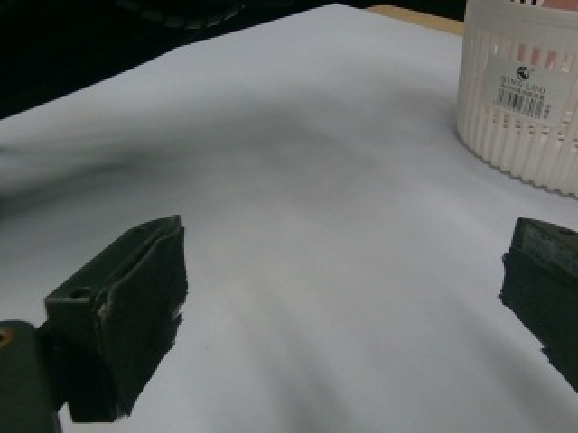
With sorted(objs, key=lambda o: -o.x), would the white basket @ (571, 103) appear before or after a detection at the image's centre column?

before

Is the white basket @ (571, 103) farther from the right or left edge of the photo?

left

